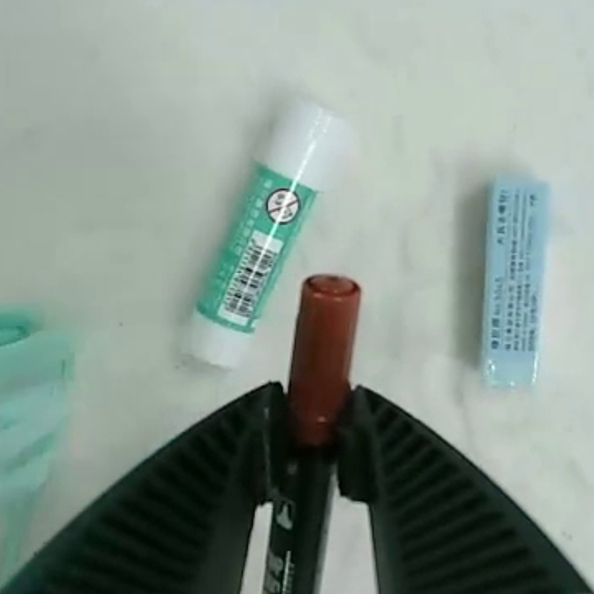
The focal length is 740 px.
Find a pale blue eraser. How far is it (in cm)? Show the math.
Location: (517, 285)
Edges: (508, 387), (518, 176)
Apparent size = √((518 - 508)² + (387 - 176)²) = 211 px
Physical size ≈ 6.0 cm
Depth = focal length × physical size / apparent size = 740 × 6.0 / 211 = 21.0 cm
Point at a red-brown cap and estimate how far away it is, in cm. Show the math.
Location: (326, 338)
Edges: (311, 445), (333, 275)
Apparent size = √((333 - 311)² + (445 - 275)²) = 171 px
Physical size ≈ 3.1 cm
Depth = focal length × physical size / apparent size = 740 × 3.1 / 171 = 13.4 cm
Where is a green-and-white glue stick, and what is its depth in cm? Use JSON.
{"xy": [262, 232], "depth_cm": 20.9}
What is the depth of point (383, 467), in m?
0.112
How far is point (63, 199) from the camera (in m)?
0.235
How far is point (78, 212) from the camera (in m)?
0.235
